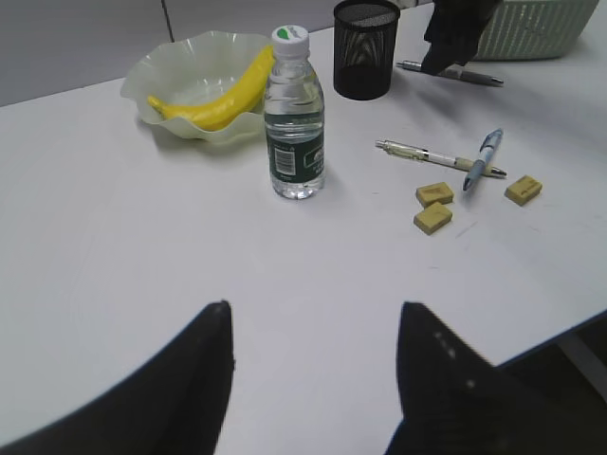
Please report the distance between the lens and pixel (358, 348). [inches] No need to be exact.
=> 15 inches.
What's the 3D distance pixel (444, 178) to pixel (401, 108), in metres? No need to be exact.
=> 0.14 metres.
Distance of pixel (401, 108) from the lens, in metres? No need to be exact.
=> 0.60 metres.
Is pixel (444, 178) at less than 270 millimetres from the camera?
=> Nope.
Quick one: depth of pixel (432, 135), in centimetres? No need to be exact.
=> 56 centimetres.
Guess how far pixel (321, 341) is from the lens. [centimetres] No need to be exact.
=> 38 centimetres.
